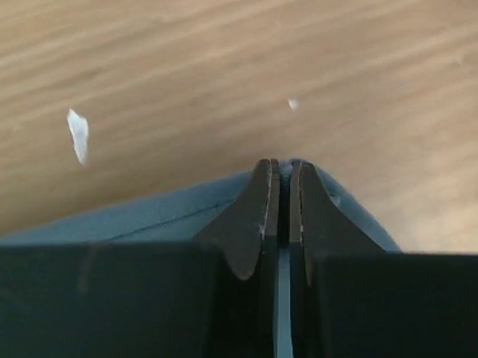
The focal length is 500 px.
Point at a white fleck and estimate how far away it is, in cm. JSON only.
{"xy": [79, 127], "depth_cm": 27.1}
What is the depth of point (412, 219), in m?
0.263
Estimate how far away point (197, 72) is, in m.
0.276
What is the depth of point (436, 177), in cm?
26.7
